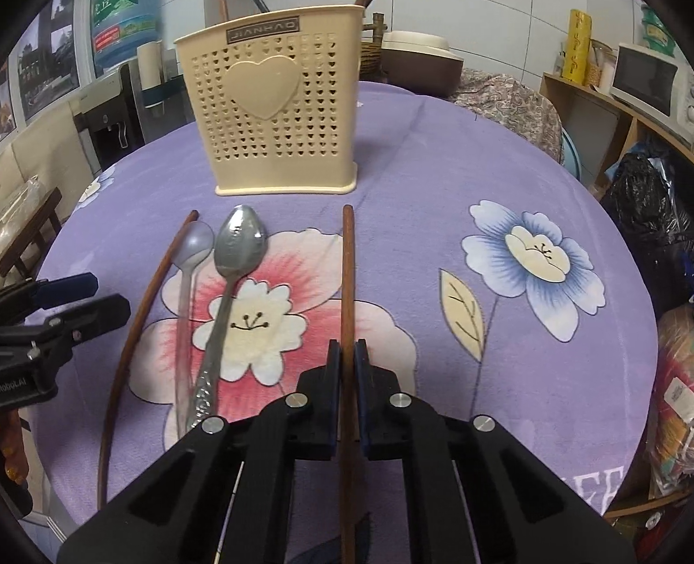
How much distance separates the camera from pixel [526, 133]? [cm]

58.6 cm

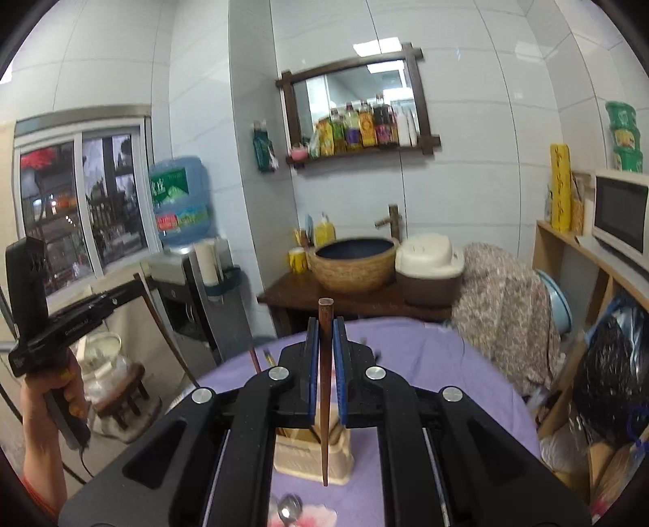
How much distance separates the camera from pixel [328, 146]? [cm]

109.7 cm

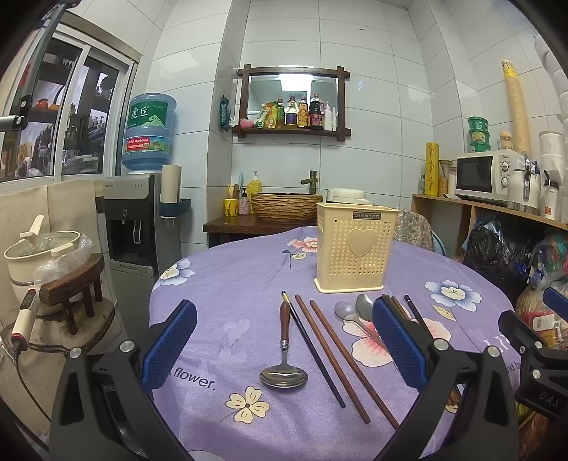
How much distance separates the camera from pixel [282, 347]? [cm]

23.8 cm

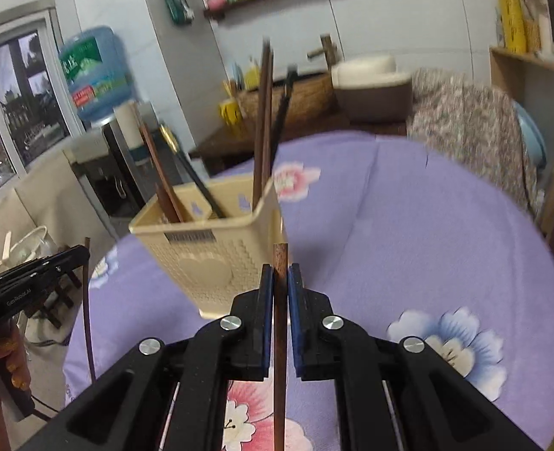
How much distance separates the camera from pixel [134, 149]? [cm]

84.5 cm

